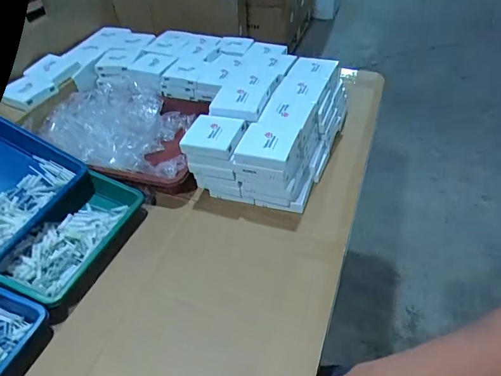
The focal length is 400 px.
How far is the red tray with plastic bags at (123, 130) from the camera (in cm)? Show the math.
Opposite edges: (38, 133), (194, 180)
Actual size ≈ 33.1 cm
Size in pixels = √((194 − 38)² + (180 − 133)²) = 163 px
Depth = focal length × actual size / size in pixels = 400 × 33.1 / 163 = 81.2 cm
